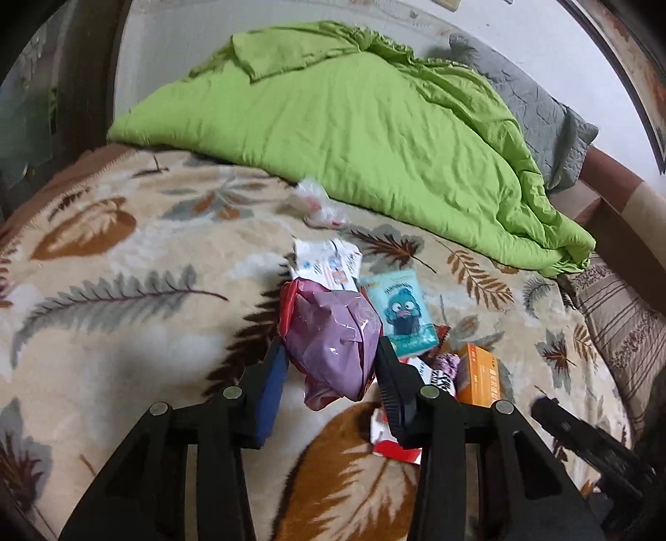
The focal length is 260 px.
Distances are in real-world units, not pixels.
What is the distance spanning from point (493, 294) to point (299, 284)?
36.5 cm

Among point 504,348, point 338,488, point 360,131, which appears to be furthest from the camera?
point 360,131

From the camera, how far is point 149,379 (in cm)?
13.8

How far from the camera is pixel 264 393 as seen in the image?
80mm

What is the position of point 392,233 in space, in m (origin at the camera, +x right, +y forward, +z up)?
(0.099, 0.407, 0.071)

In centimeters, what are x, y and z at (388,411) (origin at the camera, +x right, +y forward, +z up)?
(2.0, 8.2, -4.8)

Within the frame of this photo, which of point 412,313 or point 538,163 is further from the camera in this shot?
point 538,163

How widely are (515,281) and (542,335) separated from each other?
5.73 inches

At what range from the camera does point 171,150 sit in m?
0.381

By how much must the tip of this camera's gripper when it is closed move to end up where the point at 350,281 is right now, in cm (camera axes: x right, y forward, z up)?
(1.6, 8.1, 3.1)

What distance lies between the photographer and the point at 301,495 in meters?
0.117

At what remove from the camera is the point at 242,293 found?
0.220 meters

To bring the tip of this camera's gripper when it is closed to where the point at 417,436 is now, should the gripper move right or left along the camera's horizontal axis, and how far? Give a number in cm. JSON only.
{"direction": "right", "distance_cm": 2.6}

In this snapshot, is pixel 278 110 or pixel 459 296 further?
pixel 278 110

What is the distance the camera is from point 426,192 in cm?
47.2

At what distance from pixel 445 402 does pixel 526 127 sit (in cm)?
93.6

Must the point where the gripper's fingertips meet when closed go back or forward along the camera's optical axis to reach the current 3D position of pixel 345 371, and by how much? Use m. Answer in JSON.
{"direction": "back", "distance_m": 0.034}

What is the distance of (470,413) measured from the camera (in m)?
0.067

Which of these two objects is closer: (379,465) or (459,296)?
(379,465)

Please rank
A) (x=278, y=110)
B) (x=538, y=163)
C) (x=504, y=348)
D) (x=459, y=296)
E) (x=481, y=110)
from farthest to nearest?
(x=538, y=163)
(x=481, y=110)
(x=278, y=110)
(x=459, y=296)
(x=504, y=348)

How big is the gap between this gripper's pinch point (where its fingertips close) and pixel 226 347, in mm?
98

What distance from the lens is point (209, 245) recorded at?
238 mm

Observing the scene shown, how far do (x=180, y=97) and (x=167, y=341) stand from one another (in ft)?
1.586

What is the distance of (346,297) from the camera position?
0.363 feet

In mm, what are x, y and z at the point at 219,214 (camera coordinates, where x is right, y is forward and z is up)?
(-143, 298, 81)

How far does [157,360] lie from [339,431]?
5.68 inches

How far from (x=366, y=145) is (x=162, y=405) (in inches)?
18.74
